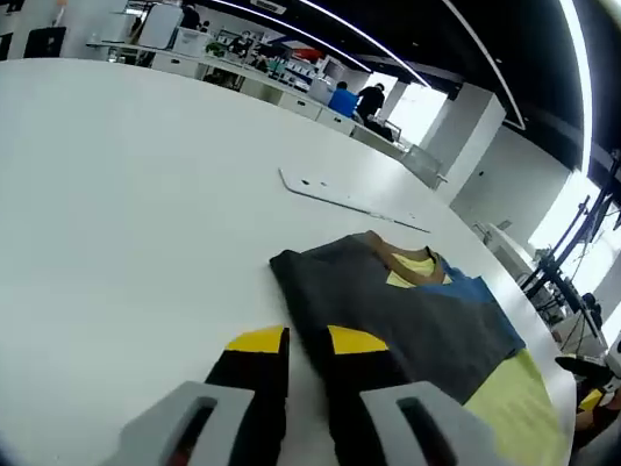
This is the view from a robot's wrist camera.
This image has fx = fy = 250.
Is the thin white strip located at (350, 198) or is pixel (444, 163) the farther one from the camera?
Pixel (444, 163) is further.
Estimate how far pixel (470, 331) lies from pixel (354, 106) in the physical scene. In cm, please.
~253.5cm
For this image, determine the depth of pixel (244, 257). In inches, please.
It's about 6.3in away.
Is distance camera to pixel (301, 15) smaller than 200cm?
no
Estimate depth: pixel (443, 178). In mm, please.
3240mm or so.
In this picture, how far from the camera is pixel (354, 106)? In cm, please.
Around 228.3cm.
